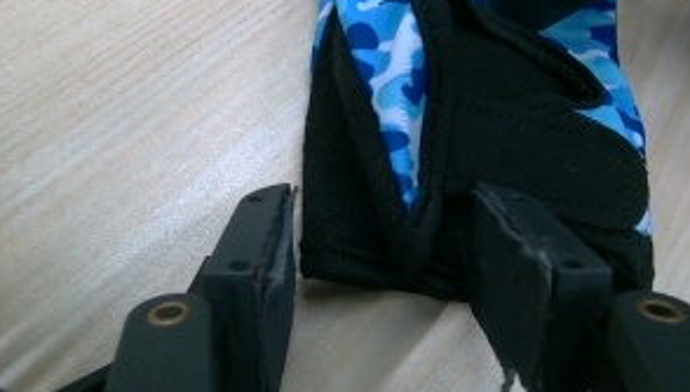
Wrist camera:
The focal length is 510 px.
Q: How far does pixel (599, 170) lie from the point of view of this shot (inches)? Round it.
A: 4 inches
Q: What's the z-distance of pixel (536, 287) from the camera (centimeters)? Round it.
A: 7 centimeters
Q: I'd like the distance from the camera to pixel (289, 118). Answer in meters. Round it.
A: 0.13 meters
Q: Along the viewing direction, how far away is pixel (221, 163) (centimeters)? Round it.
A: 12 centimeters
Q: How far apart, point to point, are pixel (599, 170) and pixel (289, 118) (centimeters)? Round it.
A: 7 centimeters
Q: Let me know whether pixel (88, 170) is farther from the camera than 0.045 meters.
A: yes
